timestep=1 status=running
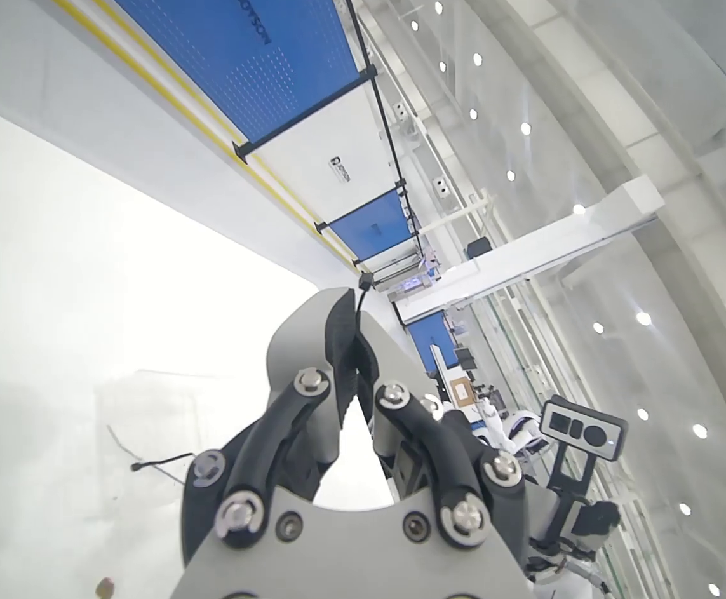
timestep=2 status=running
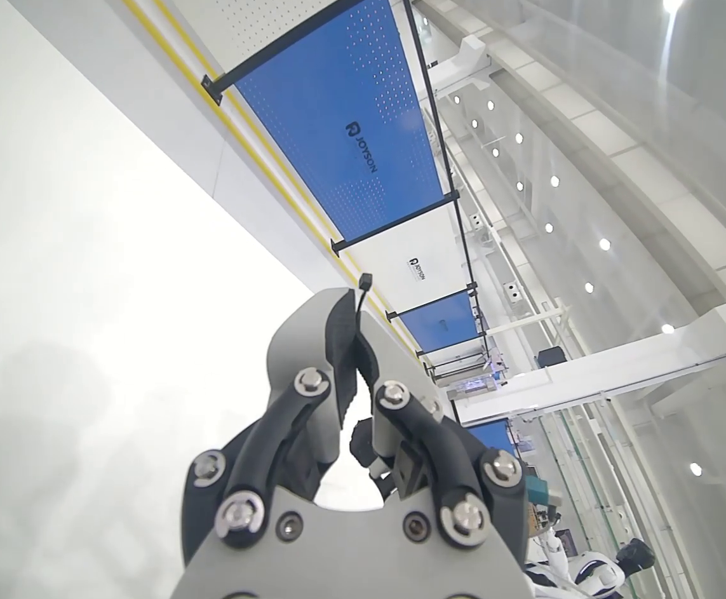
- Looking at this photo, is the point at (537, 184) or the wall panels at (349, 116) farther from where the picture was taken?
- the point at (537, 184)
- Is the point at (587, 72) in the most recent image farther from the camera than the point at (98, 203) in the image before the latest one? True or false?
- true
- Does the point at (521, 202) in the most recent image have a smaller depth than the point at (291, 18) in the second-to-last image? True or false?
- false
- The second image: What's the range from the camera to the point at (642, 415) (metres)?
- 4.23 m
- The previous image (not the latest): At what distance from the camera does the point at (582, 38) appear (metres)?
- 3.73 m
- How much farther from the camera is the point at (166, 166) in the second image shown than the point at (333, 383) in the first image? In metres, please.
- 0.21 m
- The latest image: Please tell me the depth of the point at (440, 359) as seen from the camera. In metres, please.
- 4.72 m
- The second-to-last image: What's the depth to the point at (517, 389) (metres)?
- 5.31 m
